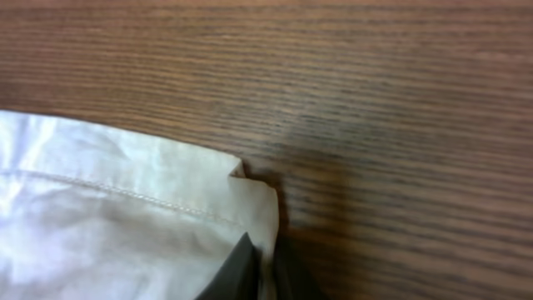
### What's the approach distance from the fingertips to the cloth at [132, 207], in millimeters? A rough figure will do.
21 mm

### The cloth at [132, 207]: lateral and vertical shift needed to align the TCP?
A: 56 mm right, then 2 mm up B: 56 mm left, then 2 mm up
B

